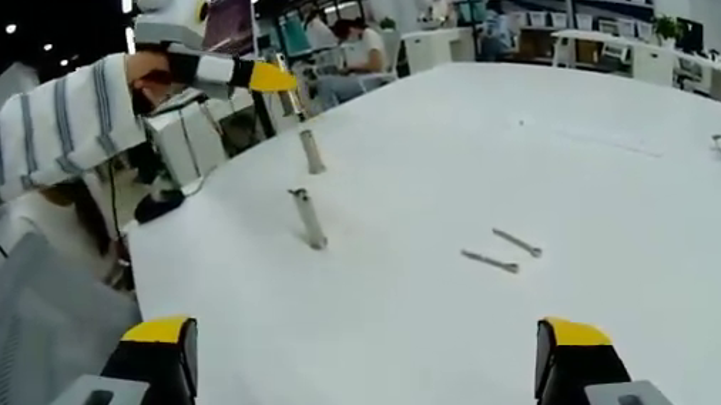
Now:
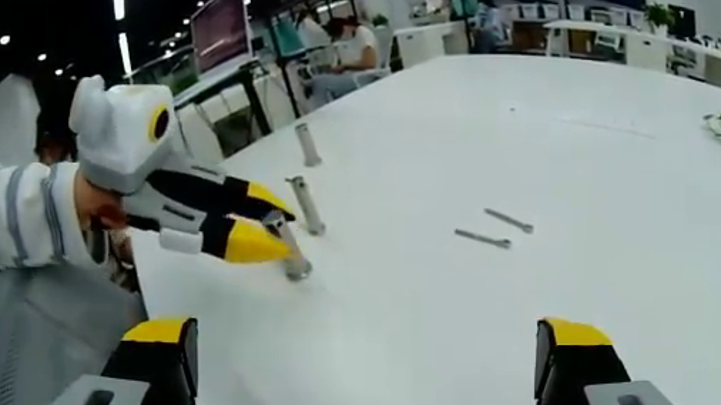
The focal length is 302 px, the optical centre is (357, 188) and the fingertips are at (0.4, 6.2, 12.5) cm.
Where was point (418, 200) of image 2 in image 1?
[424, 216]
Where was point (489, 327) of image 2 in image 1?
[493, 353]
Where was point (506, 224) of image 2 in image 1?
[514, 246]
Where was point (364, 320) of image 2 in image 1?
[366, 337]
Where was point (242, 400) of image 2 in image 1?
[241, 400]
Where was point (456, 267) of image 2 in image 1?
[462, 290]
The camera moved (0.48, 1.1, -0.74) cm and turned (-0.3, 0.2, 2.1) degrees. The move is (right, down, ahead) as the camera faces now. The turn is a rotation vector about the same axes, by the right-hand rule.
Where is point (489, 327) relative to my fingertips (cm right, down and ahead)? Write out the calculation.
Same point in image 1: (493, 353)
Lens distortion: too large to triangulate
Depth ≈ 17.0 cm
Right of the camera ≈ 8.7 cm
Down from the camera ≈ 9.1 cm
From the fingertips = (right, down, depth) - fingertips = (8.7, 9.1, 17.0) - (0.4, 6.2, 12.5) = (8.3, 2.9, 4.5) cm
Would closing now pinch that exact spot? no
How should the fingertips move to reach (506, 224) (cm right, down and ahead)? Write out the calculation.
Same point in image 1: (514, 246)
Lens distortion: large, but it mostly cancels out here
Without the rotation = (514, 246) rotated by (0.3, -0.2, -2.1) degrees = (515, 239)
Shift in y = 239 - 224 = 15 px
Pixels from centre = 239 - 188 = 51 px
Depth = (focal length * move down - pixels from centre * move ahead) / shift = (302 * 1.1 - 51 * (-0.74)) / 15 = (332.2 - (-37.74)) / 15 = 369.94 / 15 = 24.7 cm
Right of the camera ≈ 13.4 cm
Down from the camera ≈ 3.2 cm
From the fingertips = (right, down, depth) - fingertips = (13.4, 3.2, 24.7) - (0.4, 6.2, 12.5) = (13.0, -3.0, 12.2) cm
Would closing now pinch that exact spot? no
